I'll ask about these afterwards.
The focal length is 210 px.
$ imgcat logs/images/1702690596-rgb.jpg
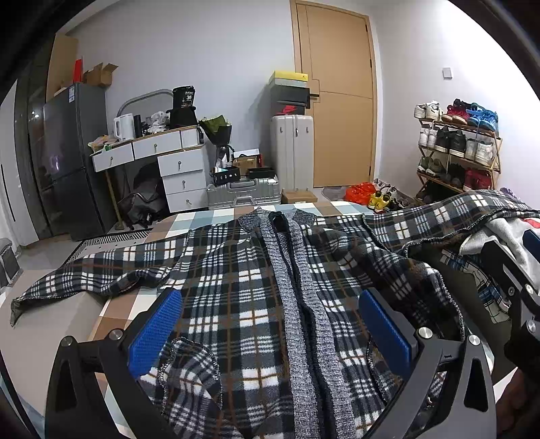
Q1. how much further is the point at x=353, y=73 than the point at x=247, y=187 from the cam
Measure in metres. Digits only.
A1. 0.3

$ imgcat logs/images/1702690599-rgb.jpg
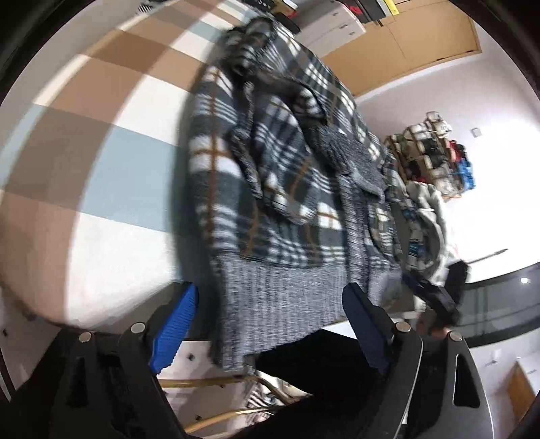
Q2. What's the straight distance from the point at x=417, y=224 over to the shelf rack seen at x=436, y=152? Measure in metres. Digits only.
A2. 1.1

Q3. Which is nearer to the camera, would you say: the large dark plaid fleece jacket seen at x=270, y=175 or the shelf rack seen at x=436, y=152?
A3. large dark plaid fleece jacket

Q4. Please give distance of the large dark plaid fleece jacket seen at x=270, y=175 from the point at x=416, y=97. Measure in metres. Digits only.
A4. 2.4

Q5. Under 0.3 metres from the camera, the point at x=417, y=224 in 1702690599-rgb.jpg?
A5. No

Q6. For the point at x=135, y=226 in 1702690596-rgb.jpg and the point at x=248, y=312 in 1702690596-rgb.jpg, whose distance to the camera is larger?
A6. point at x=135, y=226 in 1702690596-rgb.jpg

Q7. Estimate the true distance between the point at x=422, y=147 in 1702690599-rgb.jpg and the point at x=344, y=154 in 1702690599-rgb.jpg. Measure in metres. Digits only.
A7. 1.5

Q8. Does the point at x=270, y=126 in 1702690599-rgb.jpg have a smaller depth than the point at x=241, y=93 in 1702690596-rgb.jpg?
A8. Yes

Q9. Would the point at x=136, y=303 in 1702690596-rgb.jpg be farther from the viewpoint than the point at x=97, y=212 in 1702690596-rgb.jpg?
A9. No

